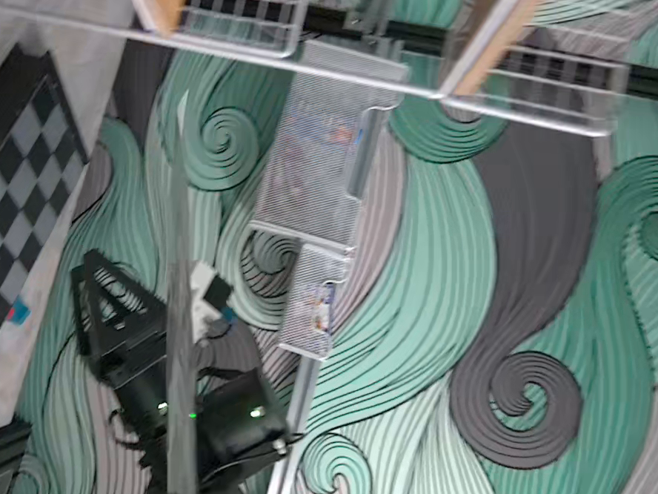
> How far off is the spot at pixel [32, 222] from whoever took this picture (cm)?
53.0 cm
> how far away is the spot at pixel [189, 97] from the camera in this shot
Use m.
0.822 m
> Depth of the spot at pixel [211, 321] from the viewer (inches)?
18.3 in
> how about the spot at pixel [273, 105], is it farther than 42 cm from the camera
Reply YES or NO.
YES
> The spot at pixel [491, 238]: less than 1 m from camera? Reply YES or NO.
YES
